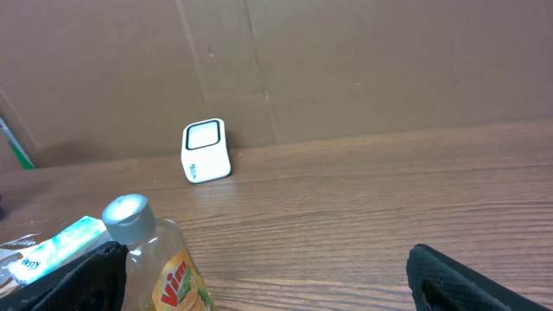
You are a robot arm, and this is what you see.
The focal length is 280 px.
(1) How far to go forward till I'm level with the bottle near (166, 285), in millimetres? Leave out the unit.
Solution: 76
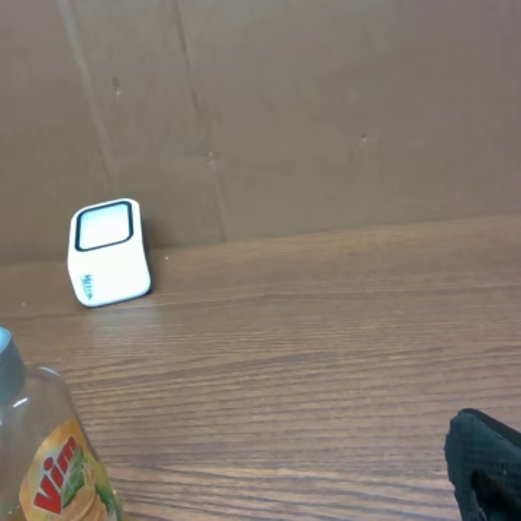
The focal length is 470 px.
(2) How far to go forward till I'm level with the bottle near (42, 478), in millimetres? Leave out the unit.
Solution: 76
